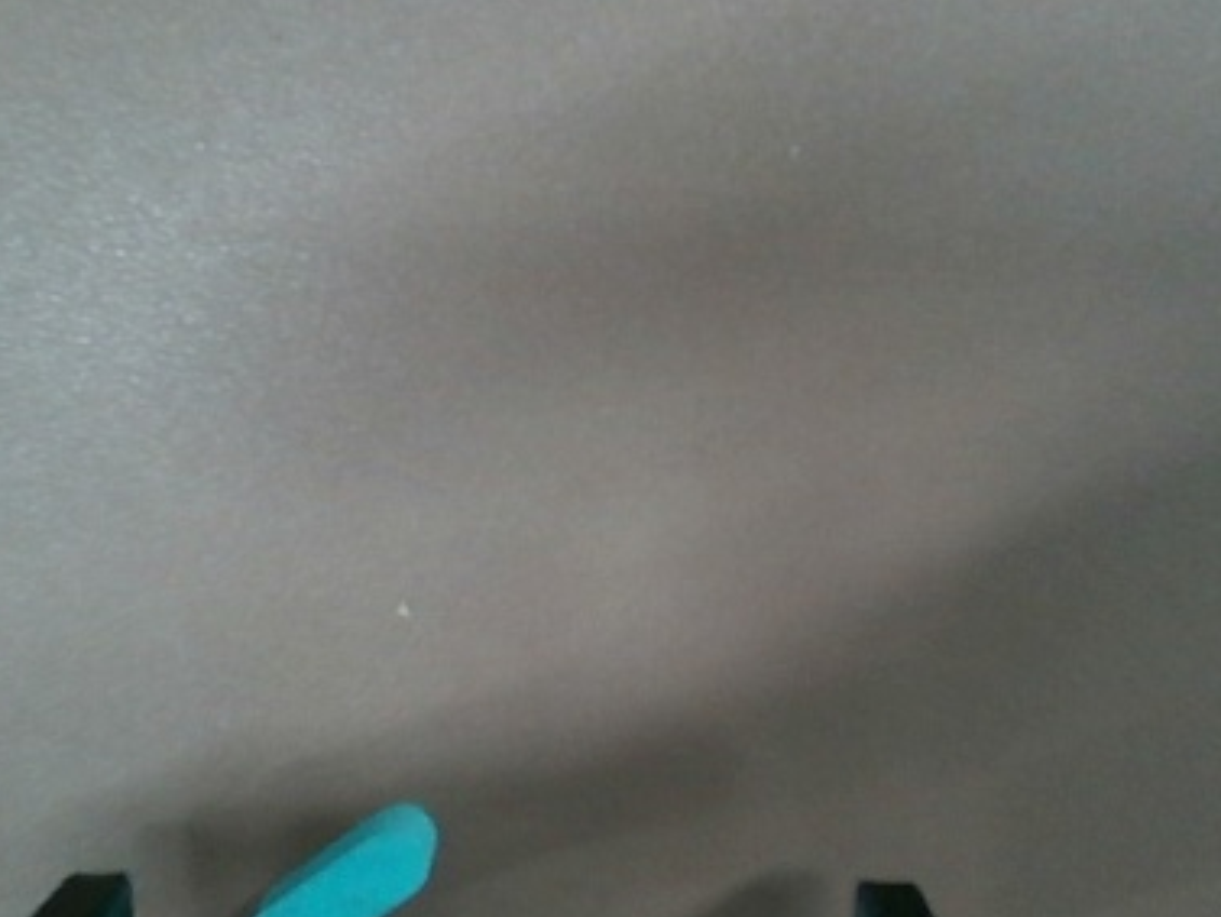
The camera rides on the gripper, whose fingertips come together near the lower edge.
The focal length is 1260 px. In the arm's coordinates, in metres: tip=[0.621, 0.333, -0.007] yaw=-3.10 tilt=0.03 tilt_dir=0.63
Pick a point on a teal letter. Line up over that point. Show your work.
Teal letter: pixel (344, 905)
Going straight down, the gripper lands at: (505, 911)
Error right in the picture ≈ -0.018 m
Error up in the picture ≈ 0.008 m
Picture right, in the arm's axes = (cos(yaw), sin(yaw)) = (cos(-3.10), sin(-3.10)) = (-0.999, -0.042)
Picture up, in the arm's axes = (-sin(yaw), cos(yaw)) = (0.042, -0.999)
Move = error right × picture right + error up × picture up = -0.018 × (-0.999, -0.042) + 0.008 × (0.042, -0.999) = (0.018, -0.007) m
Goal = tip + move = (0.621, 0.333) + (0.018, -0.007) = (0.639, 0.326) m
Length of the move = √(0.018² + (-0.007)²) = 0.019 m
Already lined up (within 0.02 m)? 0.019 < 0.02, so yes
